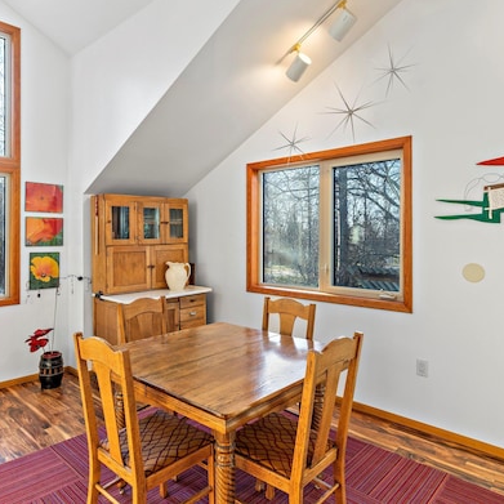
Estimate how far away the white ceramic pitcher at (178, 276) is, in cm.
400.4
